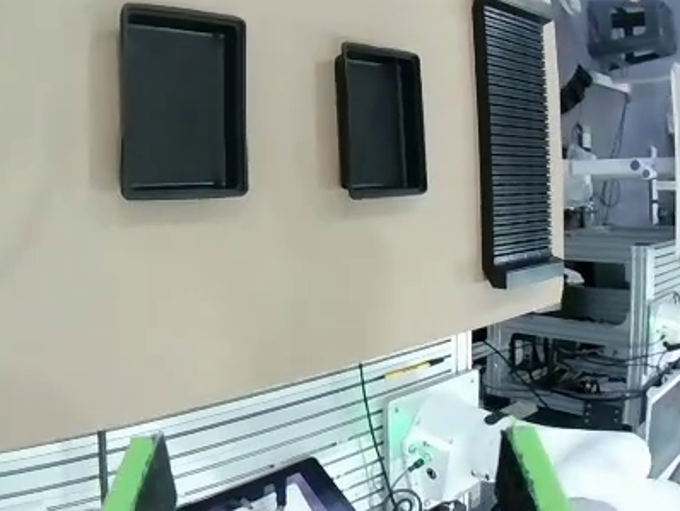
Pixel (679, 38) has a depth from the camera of 395.7 cm.
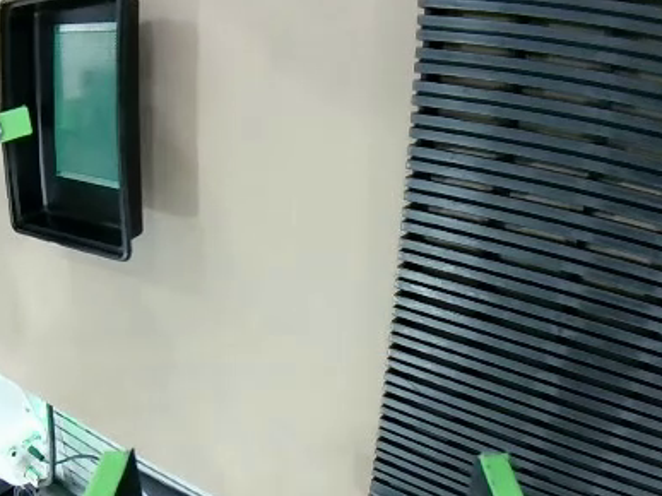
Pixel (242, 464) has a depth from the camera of 46.2 cm.
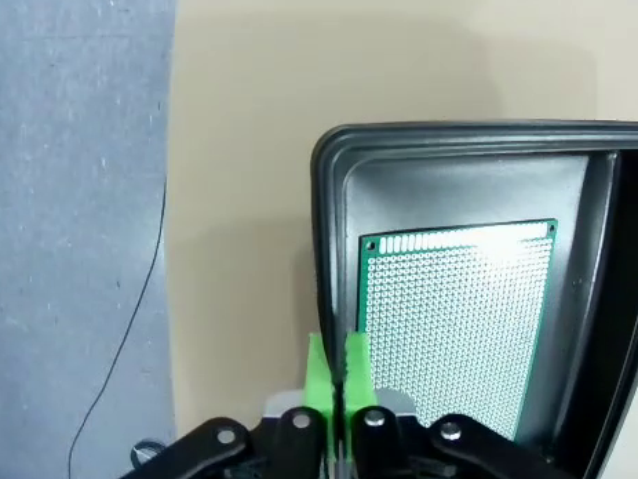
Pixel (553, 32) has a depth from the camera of 19.3 cm.
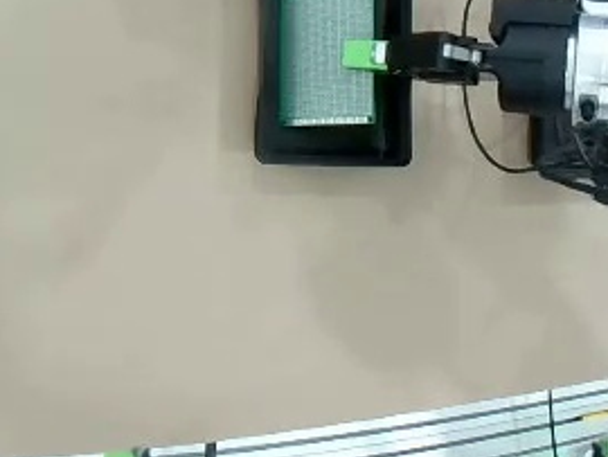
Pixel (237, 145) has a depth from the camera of 64.9 cm.
